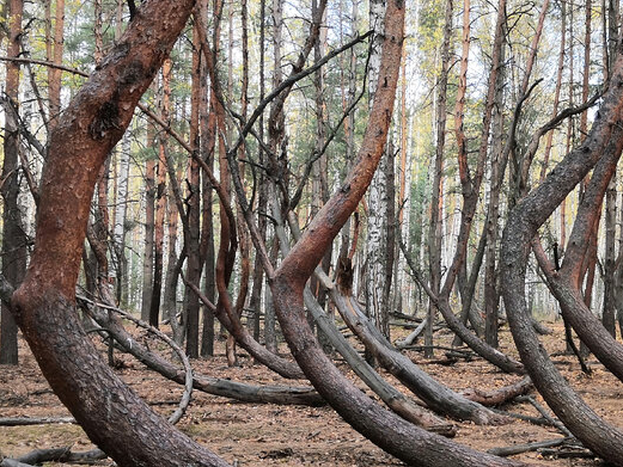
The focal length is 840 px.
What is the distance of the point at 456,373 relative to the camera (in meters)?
13.1

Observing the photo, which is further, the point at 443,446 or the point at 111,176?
the point at 111,176

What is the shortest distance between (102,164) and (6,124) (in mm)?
8481

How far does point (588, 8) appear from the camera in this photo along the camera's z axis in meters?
15.7

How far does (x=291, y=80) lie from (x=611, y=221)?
13.0 m

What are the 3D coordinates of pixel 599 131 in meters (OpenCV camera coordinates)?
(2.57, -0.91, 7.22)

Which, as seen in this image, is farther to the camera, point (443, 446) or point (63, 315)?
point (443, 446)

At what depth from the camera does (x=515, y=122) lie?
8798mm

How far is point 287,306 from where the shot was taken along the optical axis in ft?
21.0

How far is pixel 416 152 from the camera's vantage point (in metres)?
43.6

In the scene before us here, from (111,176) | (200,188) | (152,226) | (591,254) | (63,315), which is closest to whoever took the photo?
(63,315)

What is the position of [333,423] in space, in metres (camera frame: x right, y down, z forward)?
(0.25, 2.06, 9.21)

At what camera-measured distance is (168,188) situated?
25.2 m

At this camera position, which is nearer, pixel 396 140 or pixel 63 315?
pixel 63 315

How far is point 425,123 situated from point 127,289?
19987mm

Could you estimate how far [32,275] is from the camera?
137 inches

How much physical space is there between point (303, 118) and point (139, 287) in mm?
10292

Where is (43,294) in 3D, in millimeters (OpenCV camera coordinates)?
(-1062, 240, 3485)

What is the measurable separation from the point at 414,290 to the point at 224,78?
21.1 m

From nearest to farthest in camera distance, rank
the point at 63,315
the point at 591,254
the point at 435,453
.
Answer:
the point at 63,315 → the point at 435,453 → the point at 591,254

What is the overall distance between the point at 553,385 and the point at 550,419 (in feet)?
5.81

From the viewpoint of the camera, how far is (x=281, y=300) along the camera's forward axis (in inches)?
253

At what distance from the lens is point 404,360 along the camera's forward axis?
28.0 feet
